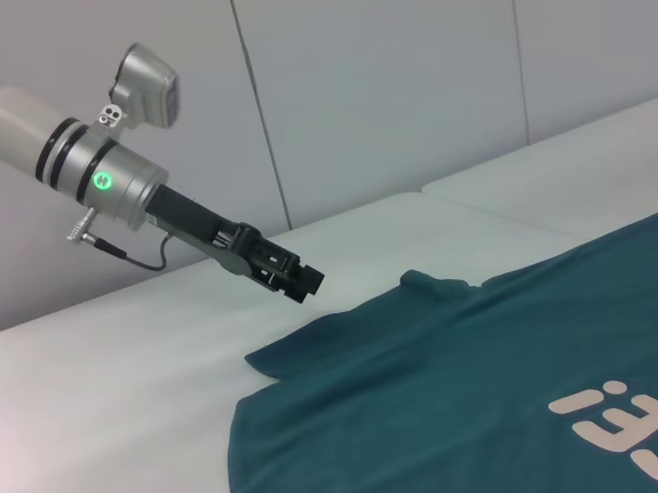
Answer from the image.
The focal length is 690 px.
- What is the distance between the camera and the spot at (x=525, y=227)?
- 0.716 meters, roughly.
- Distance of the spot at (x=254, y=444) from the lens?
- I'd estimate 0.458 meters.
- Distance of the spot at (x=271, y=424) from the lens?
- It's roughly 0.473 meters from the lens.
